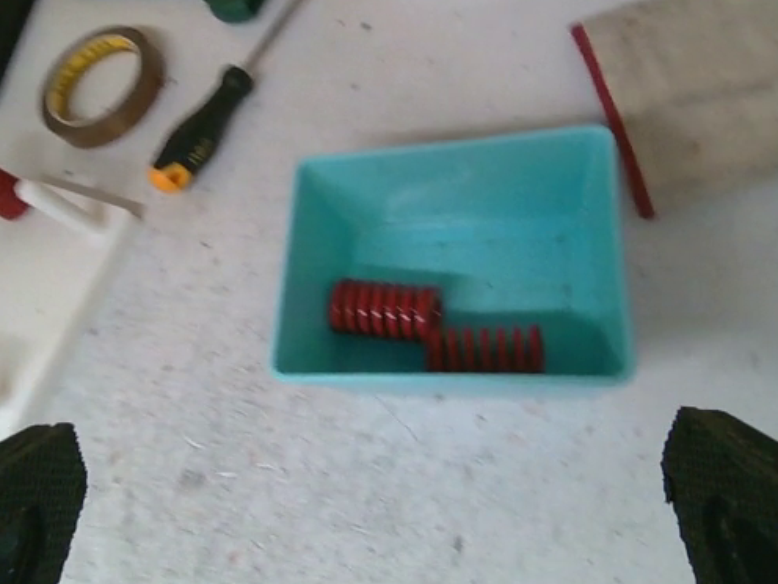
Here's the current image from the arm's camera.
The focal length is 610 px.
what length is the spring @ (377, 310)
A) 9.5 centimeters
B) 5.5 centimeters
B)
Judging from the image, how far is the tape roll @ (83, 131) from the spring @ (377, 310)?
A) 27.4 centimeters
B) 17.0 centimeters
A)
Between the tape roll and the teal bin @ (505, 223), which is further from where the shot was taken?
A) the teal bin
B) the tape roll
B)
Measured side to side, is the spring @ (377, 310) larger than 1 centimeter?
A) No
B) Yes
B)
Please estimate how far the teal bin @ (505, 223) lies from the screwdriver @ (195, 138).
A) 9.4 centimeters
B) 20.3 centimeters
B)
